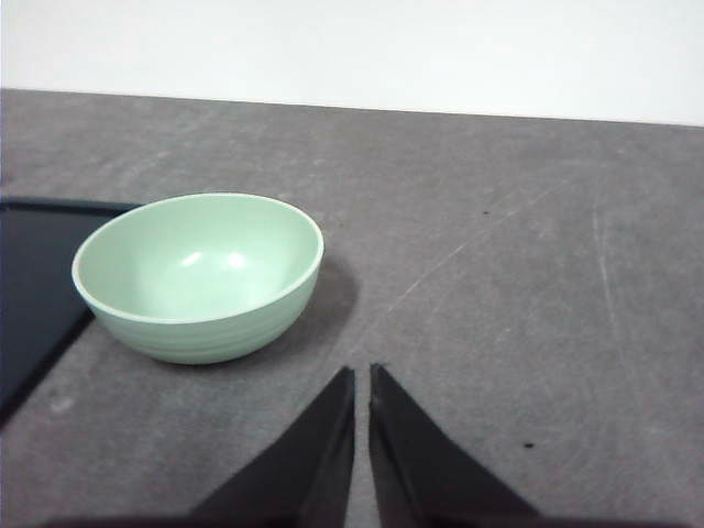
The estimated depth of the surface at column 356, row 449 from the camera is 24.4 centimetres.
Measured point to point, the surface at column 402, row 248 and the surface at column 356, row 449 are 18.9 centimetres apart.
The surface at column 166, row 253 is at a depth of 34.1 centimetres.
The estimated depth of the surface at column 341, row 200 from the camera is 46.5 centimetres.
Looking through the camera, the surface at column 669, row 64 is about 62.8 centimetres away.
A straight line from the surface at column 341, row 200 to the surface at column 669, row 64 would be 47.8 centimetres long.
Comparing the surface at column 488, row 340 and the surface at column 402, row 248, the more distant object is the surface at column 402, row 248.
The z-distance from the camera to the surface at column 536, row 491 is 22.7 centimetres.
